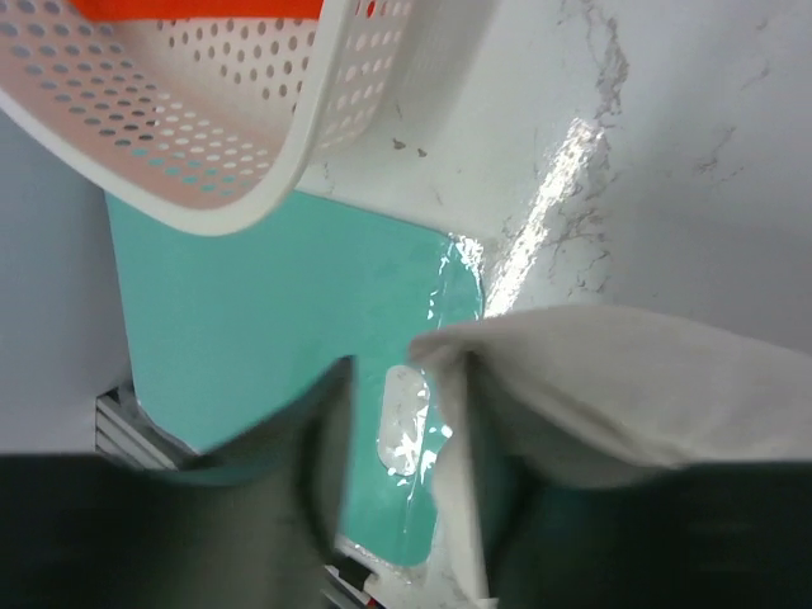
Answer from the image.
### How far should I advance the hand so its fingertips are level with the laundry basket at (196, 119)?
176 mm

### The laundry basket sits on which side of the fingers, left or right?
Left

